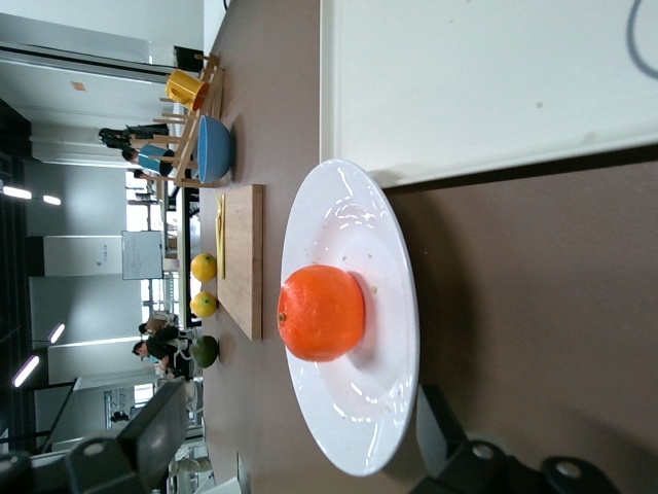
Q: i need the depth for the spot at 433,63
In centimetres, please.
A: 23.1 cm.
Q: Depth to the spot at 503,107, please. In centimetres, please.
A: 18.6 cm.
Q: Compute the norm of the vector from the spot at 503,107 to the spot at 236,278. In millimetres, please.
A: 583 mm.
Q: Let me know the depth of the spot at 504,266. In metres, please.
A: 0.191 m.
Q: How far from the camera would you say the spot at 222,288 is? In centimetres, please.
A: 83.3 cm.
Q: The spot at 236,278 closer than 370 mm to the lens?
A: No.
